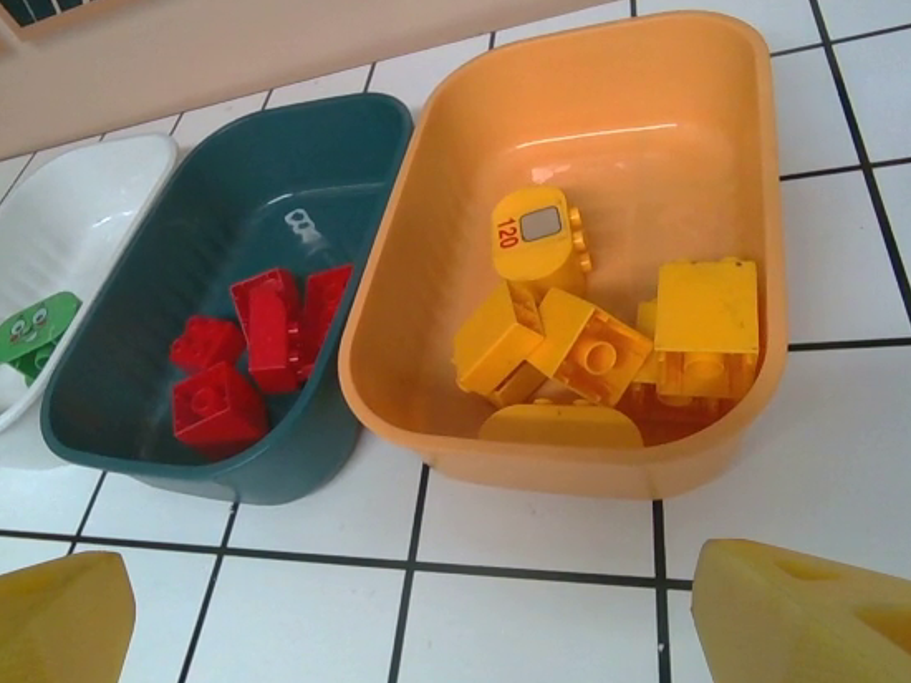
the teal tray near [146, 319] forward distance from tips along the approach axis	28 cm
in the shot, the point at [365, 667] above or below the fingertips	below
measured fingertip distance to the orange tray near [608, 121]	34 cm
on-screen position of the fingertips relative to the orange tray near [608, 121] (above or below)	below
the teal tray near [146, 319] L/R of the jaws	left
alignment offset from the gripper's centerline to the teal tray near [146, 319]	15 cm to the left, 9 cm down
